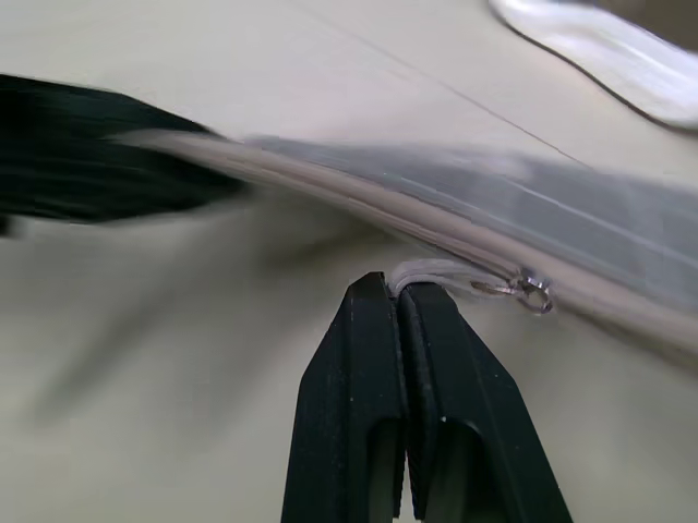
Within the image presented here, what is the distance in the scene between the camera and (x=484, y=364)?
65 mm

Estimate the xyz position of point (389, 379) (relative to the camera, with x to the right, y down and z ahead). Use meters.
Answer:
(0.007, 0.017, 0.061)

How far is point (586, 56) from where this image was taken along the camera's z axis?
304 millimetres

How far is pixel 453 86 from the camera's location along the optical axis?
0.29 meters

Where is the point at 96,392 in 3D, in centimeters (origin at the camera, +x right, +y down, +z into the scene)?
(-7.8, 4.2, 13.4)

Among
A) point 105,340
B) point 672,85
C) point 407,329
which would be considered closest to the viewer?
point 407,329

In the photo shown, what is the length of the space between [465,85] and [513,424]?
0.924 ft

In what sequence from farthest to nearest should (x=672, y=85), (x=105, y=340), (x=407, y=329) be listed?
(x=672, y=85) → (x=105, y=340) → (x=407, y=329)

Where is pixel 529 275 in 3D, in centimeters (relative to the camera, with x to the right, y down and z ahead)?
(3.8, 0.3, 8.9)

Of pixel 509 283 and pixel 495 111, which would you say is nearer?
pixel 509 283

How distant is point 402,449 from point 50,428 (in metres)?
0.12

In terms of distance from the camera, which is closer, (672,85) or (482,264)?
(482,264)

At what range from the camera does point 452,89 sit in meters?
0.29

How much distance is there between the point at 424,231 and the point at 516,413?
0.119 ft

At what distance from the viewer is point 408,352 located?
0.07 metres

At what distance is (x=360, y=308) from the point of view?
0.07 metres

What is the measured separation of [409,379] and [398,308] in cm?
1.6

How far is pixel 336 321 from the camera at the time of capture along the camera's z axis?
7.6 centimetres

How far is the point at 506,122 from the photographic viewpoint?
0.878 ft

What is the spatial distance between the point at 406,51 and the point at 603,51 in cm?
13.5

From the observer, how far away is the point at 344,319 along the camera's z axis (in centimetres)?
7.4

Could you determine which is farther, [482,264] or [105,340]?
[105,340]
